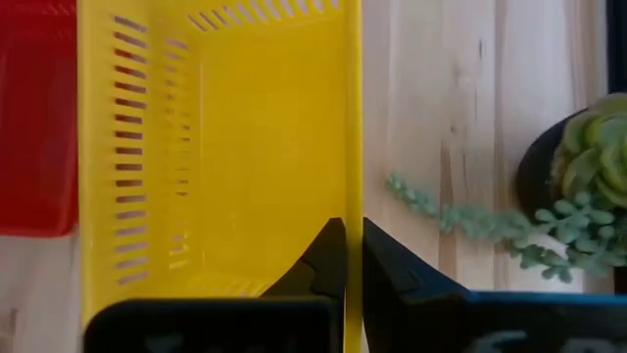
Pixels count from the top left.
Depth reading at the point at (x=527, y=157) in centimeters? Answer: 23.4 centimeters
In this image, which is closer: the point at (x=46, y=136) or the small green plant at (x=578, y=186)? Answer: The small green plant at (x=578, y=186)
How far into the scene is the point at (x=38, y=40), counting from the camera in centimeters? Answer: 24.4 centimeters
How far does the camera sit from the point at (x=387, y=32) in centimeters? Answer: 26.9 centimeters
Can you tell me whether the point at (x=289, y=197) or the point at (x=381, y=60) is closer to the camera? Answer: The point at (x=289, y=197)
Looking at this photo, what's the depth of the point at (x=210, y=40) in centimeters? Answer: 18.8 centimeters
